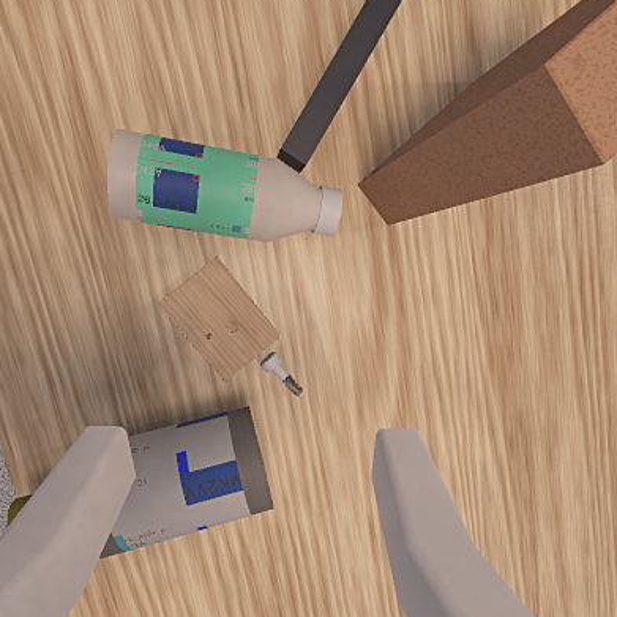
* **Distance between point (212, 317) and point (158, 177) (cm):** 9.7
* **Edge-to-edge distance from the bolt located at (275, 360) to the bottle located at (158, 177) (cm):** 7.7
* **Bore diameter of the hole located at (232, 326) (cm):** 0.9
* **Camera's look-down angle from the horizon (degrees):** 78
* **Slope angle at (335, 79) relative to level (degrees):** 0
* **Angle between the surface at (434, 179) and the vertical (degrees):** 0
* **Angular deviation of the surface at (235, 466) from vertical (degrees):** 69
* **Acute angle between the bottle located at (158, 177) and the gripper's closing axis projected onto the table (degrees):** 8
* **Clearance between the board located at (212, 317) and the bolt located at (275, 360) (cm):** 0.6
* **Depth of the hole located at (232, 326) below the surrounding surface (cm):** 0.4
